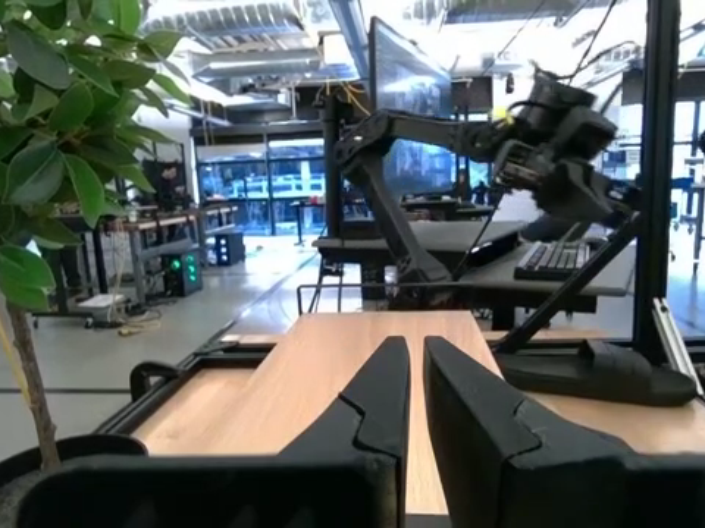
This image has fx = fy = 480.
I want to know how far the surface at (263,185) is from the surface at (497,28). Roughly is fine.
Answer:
Around 3.1 m.
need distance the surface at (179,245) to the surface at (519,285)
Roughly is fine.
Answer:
Around 4.8 m.
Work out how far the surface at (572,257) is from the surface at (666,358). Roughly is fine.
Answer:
Around 0.5 m.
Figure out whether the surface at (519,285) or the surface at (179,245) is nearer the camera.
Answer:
The surface at (519,285).
